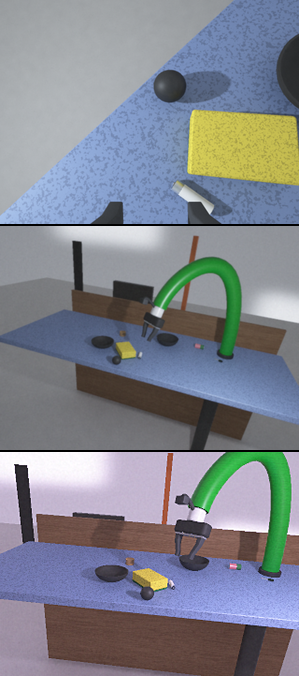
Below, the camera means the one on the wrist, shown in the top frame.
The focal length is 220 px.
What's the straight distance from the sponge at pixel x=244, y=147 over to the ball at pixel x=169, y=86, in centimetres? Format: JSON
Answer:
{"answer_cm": 10.8}
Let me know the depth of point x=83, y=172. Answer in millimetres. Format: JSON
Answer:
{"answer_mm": 283}
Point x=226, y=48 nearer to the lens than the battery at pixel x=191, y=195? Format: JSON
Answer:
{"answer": false}
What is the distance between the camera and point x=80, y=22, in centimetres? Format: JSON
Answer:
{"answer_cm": 140.7}
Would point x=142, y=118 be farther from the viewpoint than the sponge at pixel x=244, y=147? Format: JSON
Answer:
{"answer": true}
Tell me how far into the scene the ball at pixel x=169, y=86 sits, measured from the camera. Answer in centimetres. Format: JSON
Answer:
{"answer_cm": 26.1}
